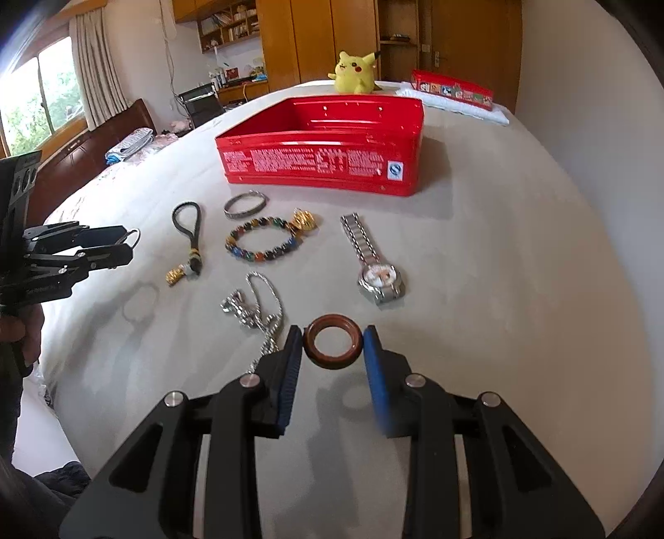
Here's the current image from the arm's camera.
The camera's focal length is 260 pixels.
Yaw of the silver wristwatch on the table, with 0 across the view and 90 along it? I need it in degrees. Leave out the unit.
82
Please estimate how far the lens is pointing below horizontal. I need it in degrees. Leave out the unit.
49
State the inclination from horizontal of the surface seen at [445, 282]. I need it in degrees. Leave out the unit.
0
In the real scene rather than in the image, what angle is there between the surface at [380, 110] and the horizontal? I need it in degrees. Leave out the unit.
84
